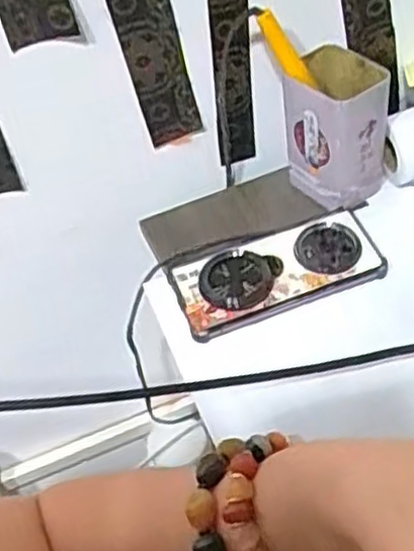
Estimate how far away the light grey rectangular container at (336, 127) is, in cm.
61.9
